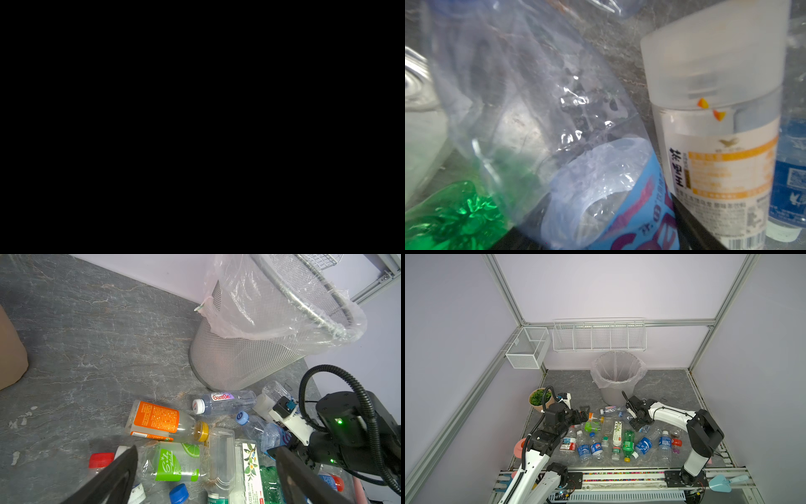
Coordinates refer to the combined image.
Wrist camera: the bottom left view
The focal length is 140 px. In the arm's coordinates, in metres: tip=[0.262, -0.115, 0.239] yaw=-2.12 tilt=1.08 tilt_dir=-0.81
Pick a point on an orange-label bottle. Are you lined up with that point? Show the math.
Orange-label bottle: pixel (156, 419)
Where the gripper would land if it went straight down: (154, 466)
Offset right in the picture ≈ -0.010 m
Offset up in the picture ≈ 0.066 m
Picture right, in the arm's axes = (cos(yaw), sin(yaw)) = (cos(-2.12), sin(-2.12)) = (-0.522, -0.853)
Picture up, in the arm's axes = (-sin(yaw), cos(yaw)) = (0.853, -0.522)
Move = offset right × picture right + offset up × picture up = -0.010 × (-0.522, -0.853) + 0.066 × (0.853, -0.522) = (0.062, -0.026) m
Goal = tip + move = (0.262, -0.115) + (0.062, -0.026) = (0.324, -0.141) m
Length of the move = √(0.062² + (-0.026)²) = 0.067 m
Lined up (within 0.02 m)? 0.067 ≥ 0.02, so no
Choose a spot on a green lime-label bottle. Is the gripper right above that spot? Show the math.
Green lime-label bottle: pixel (171, 465)
Where the gripper would land if it went straight down: (154, 466)
Offset right in the picture ≈ 0.026 m
Offset up in the picture ≈ 0.001 m
Picture right, in the arm's axes = (cos(yaw), sin(yaw)) = (cos(-2.12), sin(-2.12)) = (-0.522, -0.853)
Picture up, in the arm's axes = (-sin(yaw), cos(yaw)) = (0.853, -0.522)
Move = offset right × picture right + offset up × picture up = 0.026 × (-0.522, -0.853) + 0.001 × (0.853, -0.522) = (-0.013, -0.023) m
Goal = tip + move = (0.262, -0.115) + (-0.013, -0.023) = (0.249, -0.138) m
Length of the move = √((-0.013)² + (-0.023)²) = 0.026 m
Lined up (within 0.02 m)? 0.026 ≥ 0.02, so no
